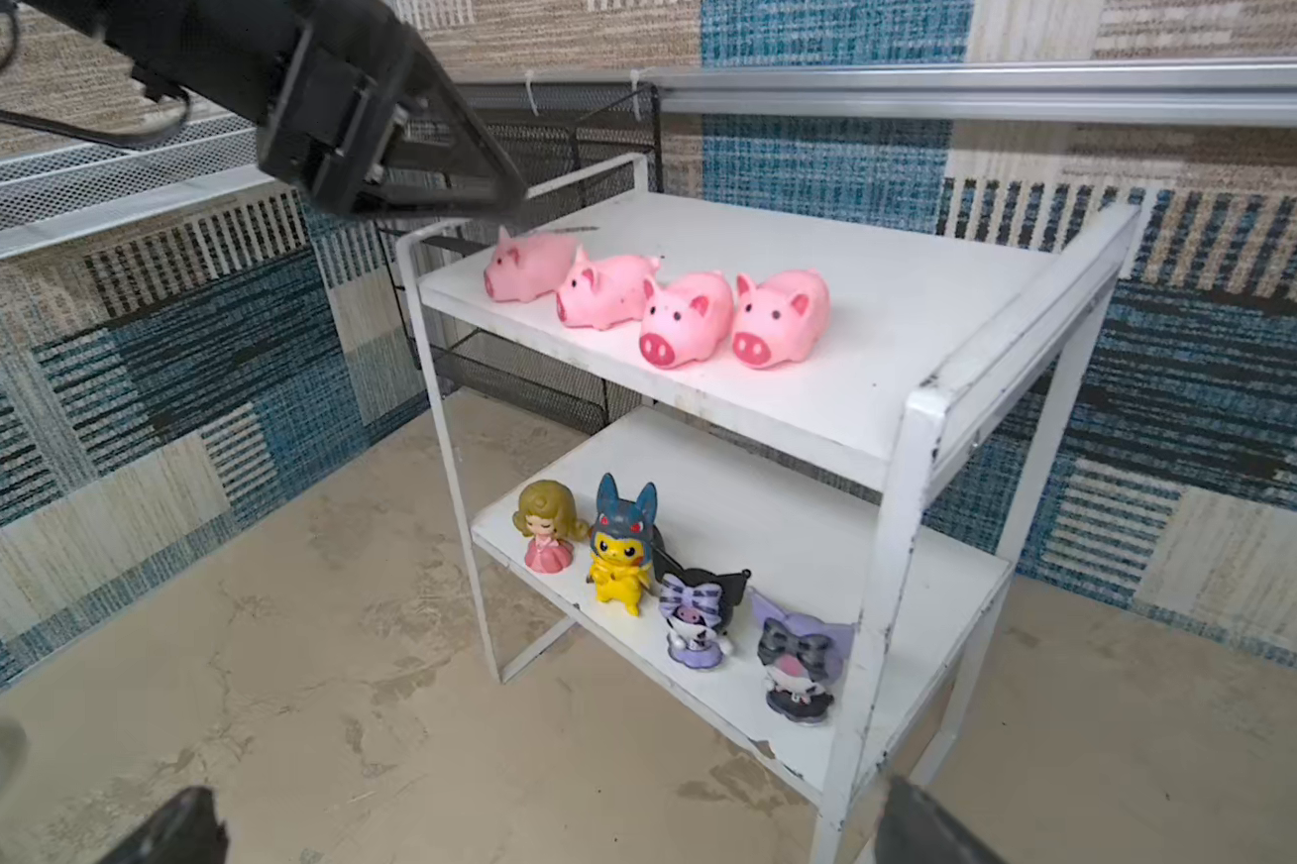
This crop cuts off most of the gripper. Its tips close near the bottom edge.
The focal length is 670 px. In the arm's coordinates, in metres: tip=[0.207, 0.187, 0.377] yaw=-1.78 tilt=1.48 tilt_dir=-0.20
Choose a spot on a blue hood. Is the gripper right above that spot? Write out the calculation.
Blue hood: at (626, 512)
Spot straight below the gripper: below the picture
Error right in the picture ≈ 0.034 m
Error up in the picture ≈ 0.250 m
Picture right, in the arm's axes = (cos(yaw), sin(yaw)) = (cos(-1.78), sin(-1.78)) = (-0.208, -0.978)
Picture up, in the arm's axes = (-sin(yaw), cos(yaw)) = (0.978, -0.208)
Move = error right × picture right + error up × picture up = 0.034 × (-0.208, -0.978) + 0.250 × (0.978, -0.208) = (0.237, -0.085) m
Target = tip + move = (0.207, 0.187) + (0.237, -0.085) = (0.444, 0.102) m
Distance to move = √(0.237² + (-0.085)²) = 0.252 m
Lined up (within 0.02 m)? 0.252 ≥ 0.02, so no
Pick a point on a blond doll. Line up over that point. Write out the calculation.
Blond doll: at (548, 525)
Spot straight below the gripper: below the picture
Error right in the picture ≈ -0.013 m
Error up in the picture ≈ 0.279 m
Picture right, in the arm's axes = (cos(yaw), sin(yaw)) = (cos(-1.78), sin(-1.78)) = (-0.208, -0.978)
Picture up, in the arm's axes = (-sin(yaw), cos(yaw)) = (0.978, -0.208)
Move = error right × picture right + error up × picture up = -0.013 × (-0.208, -0.978) + 0.279 × (0.978, -0.208) = (0.276, -0.045) m
Target = tip + move = (0.207, 0.187) + (0.276, -0.045) = (0.483, 0.142) m
Distance to move = √(0.276² + (-0.045)²) = 0.280 m
Lined up before moving (within 0.02 m)? 0.280 ≥ 0.02, so no
